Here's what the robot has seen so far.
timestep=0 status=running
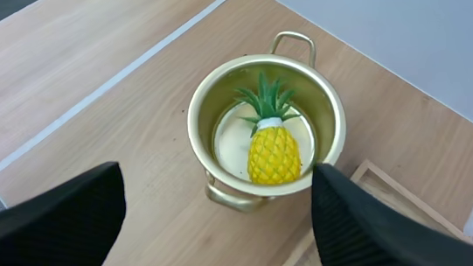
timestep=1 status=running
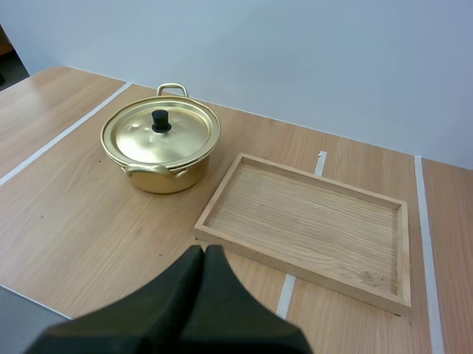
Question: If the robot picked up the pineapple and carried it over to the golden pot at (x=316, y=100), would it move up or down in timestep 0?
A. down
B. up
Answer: B

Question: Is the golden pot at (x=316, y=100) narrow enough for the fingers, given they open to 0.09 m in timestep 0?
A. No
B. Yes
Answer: A

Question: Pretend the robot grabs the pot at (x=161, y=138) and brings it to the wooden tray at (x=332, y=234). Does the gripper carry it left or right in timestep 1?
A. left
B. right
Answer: B

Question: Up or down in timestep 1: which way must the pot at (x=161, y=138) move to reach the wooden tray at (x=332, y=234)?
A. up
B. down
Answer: B

